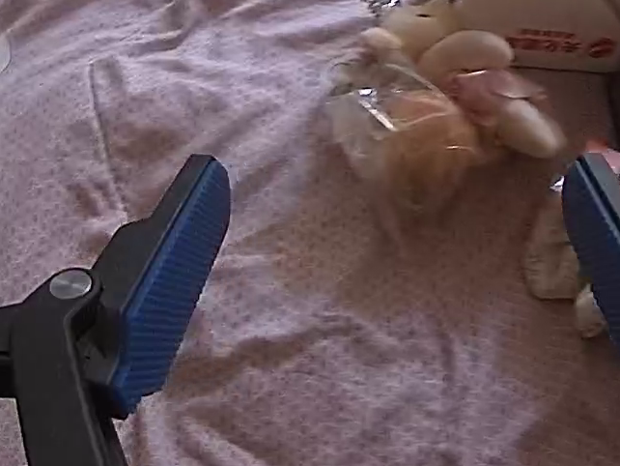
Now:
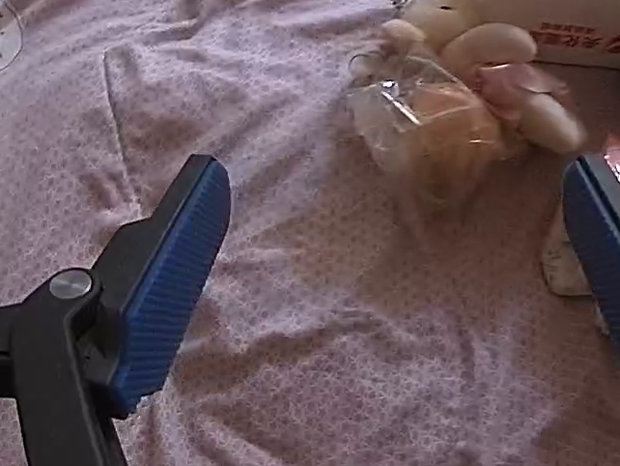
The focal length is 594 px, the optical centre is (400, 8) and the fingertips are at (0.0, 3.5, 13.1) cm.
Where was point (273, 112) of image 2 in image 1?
[255, 121]
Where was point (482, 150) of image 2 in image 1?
[459, 156]
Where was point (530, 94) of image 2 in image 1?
[507, 100]
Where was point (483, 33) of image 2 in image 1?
[459, 40]
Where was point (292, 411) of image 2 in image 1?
[274, 413]
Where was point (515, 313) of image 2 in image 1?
[495, 317]
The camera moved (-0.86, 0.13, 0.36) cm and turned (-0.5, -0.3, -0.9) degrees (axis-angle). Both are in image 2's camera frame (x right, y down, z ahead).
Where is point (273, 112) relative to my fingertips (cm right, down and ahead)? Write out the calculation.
Match in image 1: (255, 121)
Lens distortion: too large to triangulate
Estimated depth ≈ 25.2 cm
Right of the camera = (x − centre x) × depth ÷ focal length = (273 − 400) × 25.2 ÷ 594 = -5.4 cm
Down from the camera = (y − centre y) × depth ÷ focal length = (112 − 8) × 25.2 ÷ 594 = 4.4 cm
Offset = (right, down, depth) − fingertips = (-5.4, 4.4, 25.2) − (0.0, 3.5, 13.1) = (-5.4, 0.9, 12.1) cm
Is that point where the fingertips would close? no
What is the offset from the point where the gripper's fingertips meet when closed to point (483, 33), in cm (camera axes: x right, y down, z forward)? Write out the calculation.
Match in image 1: (459, 40)
Lens distortion: small
Corrected for the turn = (459, 40) rotated by (0.5, 0.3, 0.9) degrees = (462, 36)
Shift in x = 462 − 483 = -21 px
Pixels from centre = 462 − 400 = 62 px
Depth = (focal length × move right − pixels from centre × move ahead) ÷ shift = (594 × (-0.86) − 62 × 0.36) ÷ (-21) = (-510.84 − 22.32) ÷ (-21) = -533.16 ÷ (-21) = 25.4 cm
Right of the camera = (x − centre x) × depth ÷ focal length = (483 − 400) × 25.4 ÷ 594 = 3.5 cm
Down from the camera = (y − centre y) × depth ÷ focal length = (33 − 8) × 25.4 ÷ 594 = 1.1 cm
Offset = (right, down, depth) − fingertips = (3.5, 1.1, 25.4) − (0.0, 3.5, 13.1) = (3.5, -2.4, 12.3) cm
Is that point where the fingertips would close? no
